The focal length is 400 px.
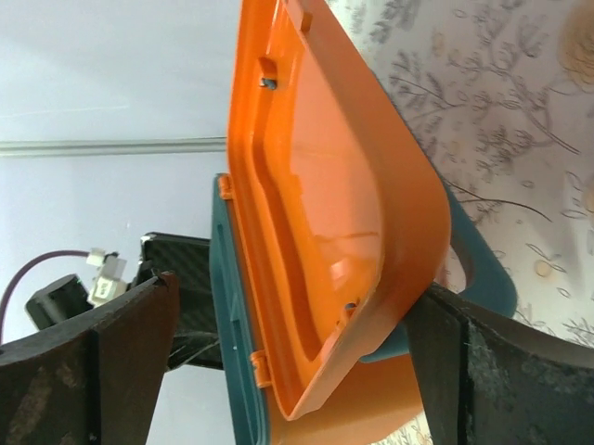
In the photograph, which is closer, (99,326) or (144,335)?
(99,326)

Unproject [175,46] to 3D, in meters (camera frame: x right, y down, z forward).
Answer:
(-0.180, -0.260, 0.591)

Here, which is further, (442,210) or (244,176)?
(244,176)

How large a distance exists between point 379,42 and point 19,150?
3.043 feet

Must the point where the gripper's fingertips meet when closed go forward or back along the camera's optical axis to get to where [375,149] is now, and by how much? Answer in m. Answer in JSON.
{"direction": "back", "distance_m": 0.039}

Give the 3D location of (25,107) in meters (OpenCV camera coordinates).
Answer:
(-0.509, -0.217, 0.739)

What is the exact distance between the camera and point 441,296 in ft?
0.365

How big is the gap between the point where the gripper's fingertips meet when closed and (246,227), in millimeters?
147

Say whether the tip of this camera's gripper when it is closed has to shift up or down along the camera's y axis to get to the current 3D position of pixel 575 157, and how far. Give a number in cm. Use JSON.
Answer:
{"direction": "up", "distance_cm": 4.8}

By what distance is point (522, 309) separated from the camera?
0.676ft

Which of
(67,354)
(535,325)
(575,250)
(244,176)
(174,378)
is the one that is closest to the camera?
(67,354)

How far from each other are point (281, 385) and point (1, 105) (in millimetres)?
791

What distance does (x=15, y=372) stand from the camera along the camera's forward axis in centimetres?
6.1

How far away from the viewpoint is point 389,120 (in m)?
0.118

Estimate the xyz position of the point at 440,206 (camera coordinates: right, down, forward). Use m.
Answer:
(0.038, -0.004, 0.106)

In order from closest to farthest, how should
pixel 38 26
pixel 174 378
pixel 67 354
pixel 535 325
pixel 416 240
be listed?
1. pixel 67 354
2. pixel 416 240
3. pixel 535 325
4. pixel 38 26
5. pixel 174 378

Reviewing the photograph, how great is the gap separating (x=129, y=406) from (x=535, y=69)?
0.215m

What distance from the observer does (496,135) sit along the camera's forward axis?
215 mm

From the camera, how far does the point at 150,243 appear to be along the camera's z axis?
2.343ft

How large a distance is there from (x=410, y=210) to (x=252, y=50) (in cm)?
21.4

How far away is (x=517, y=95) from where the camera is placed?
0.660 feet

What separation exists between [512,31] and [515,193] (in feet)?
0.265

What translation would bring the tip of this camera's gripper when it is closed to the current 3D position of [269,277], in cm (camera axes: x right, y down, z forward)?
(-1.4, 1.5, 10.8)

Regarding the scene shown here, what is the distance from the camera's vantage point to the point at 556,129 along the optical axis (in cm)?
18.2

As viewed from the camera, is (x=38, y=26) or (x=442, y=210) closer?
(x=442, y=210)

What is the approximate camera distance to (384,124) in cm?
11.6

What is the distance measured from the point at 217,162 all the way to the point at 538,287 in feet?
3.080
